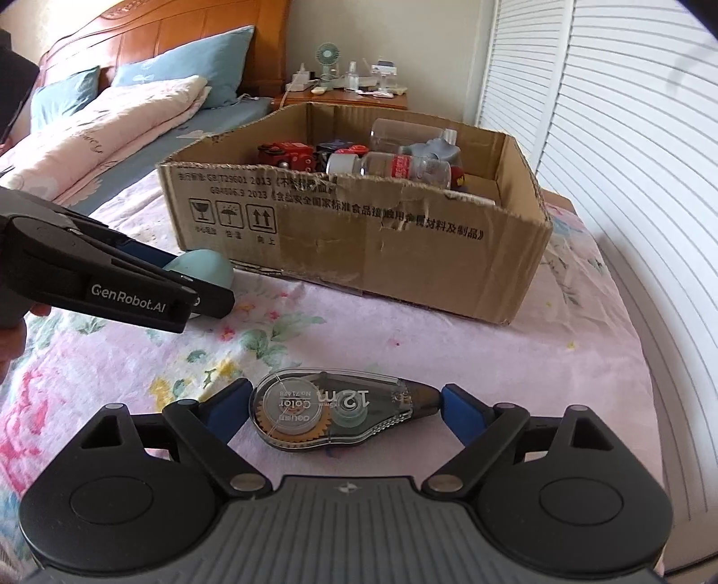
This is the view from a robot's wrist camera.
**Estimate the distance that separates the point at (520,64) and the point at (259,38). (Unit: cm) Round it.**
96cm

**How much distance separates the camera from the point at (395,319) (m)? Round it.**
0.20m

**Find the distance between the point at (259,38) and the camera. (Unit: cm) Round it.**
96cm

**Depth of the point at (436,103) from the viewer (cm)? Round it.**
126cm

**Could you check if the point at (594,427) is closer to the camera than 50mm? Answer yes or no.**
no

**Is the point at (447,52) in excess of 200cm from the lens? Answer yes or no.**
no

